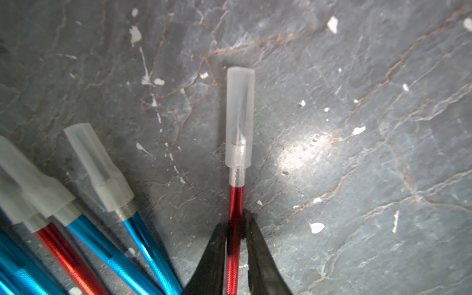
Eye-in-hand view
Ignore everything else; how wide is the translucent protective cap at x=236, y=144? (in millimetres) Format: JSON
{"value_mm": 12}

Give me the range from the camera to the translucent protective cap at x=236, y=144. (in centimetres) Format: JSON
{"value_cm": 7.8}

